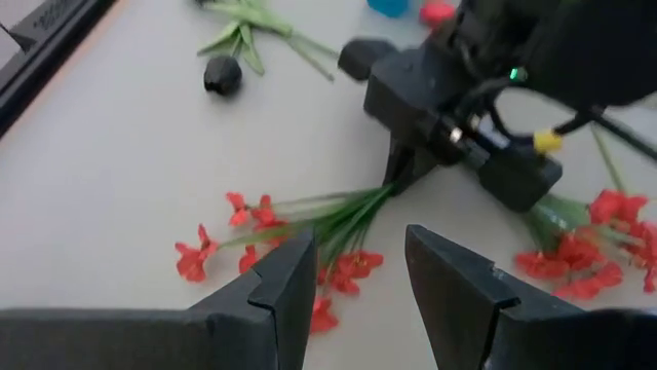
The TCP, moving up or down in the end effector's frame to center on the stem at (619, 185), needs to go 5.7 cm down.
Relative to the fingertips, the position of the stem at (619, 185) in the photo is higher.
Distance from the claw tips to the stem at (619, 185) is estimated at 36.5 cm.
